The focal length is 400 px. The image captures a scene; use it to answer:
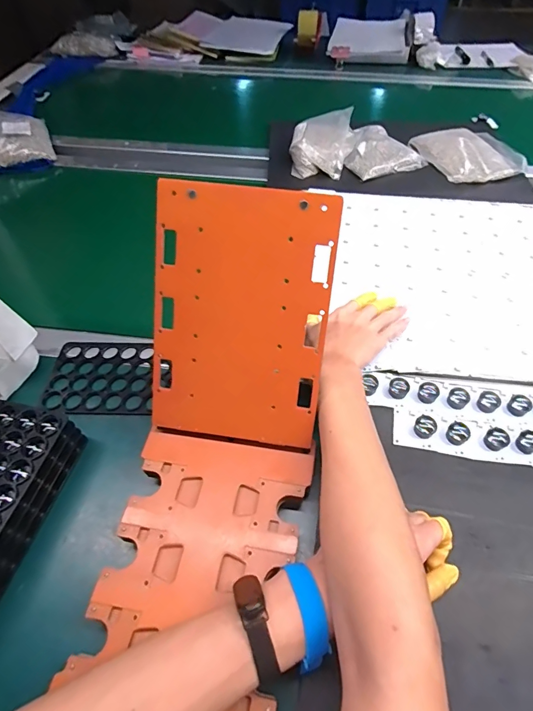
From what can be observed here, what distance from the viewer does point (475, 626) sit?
338 mm

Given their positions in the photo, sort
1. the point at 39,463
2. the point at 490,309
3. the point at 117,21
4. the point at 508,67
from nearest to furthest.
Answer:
the point at 39,463
the point at 490,309
the point at 508,67
the point at 117,21

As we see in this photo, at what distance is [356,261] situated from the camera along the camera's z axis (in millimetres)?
587

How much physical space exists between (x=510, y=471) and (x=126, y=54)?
1378 millimetres

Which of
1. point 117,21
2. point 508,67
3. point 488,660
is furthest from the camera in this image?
point 117,21

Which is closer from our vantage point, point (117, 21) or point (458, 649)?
point (458, 649)

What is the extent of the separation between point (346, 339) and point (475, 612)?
0.914 ft

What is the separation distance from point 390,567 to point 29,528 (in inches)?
13.05

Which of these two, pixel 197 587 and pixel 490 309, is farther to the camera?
pixel 490 309

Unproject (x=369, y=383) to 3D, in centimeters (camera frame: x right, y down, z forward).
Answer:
(12.1, 3.2, 45.9)

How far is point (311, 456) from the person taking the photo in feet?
1.301

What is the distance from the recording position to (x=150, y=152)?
32.27 inches

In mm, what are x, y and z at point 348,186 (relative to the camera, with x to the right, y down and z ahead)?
(154, -315, 728)

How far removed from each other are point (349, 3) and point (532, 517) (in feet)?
7.601

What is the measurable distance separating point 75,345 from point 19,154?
499mm

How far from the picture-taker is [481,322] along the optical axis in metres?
0.522

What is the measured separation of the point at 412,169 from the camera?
0.740 metres

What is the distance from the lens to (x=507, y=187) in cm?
69.1

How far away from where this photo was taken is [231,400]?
0.390 metres

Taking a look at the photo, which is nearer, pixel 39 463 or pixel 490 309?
pixel 39 463

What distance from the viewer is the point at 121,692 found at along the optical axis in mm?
258

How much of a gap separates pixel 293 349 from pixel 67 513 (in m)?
0.282

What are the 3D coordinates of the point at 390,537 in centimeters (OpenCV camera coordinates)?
(8.6, 12.6, 27.6)
